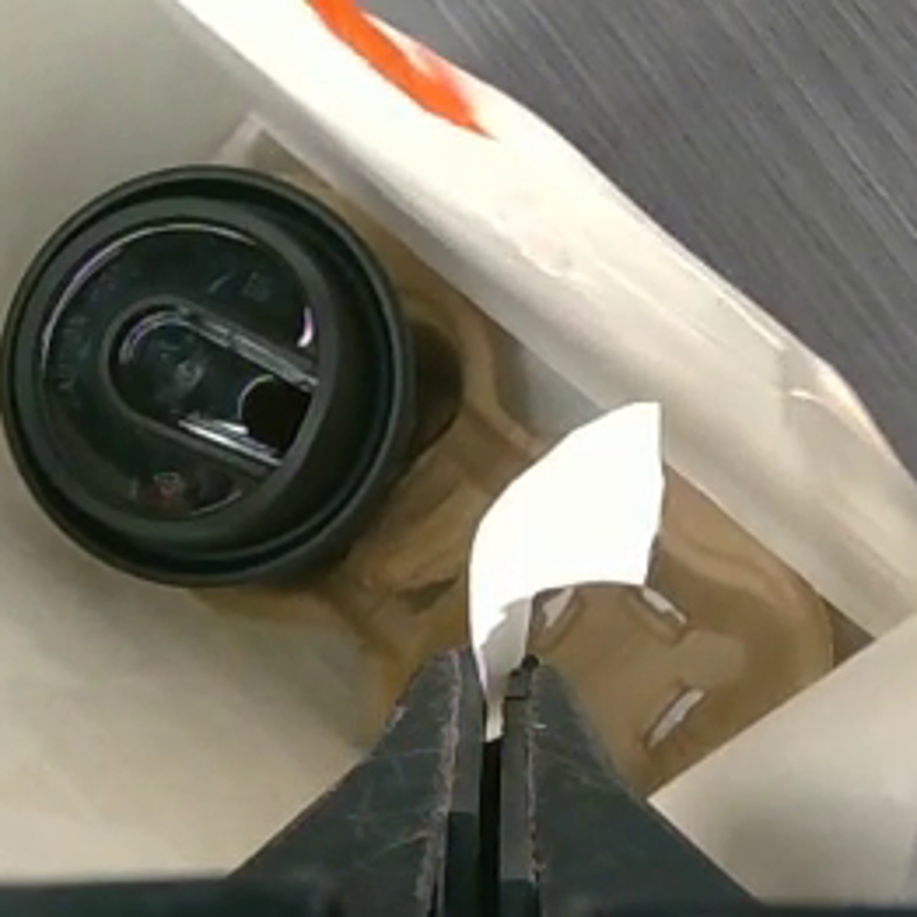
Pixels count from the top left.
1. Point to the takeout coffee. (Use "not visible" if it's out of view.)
x=201, y=372
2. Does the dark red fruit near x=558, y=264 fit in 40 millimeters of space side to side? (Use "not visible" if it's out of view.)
not visible
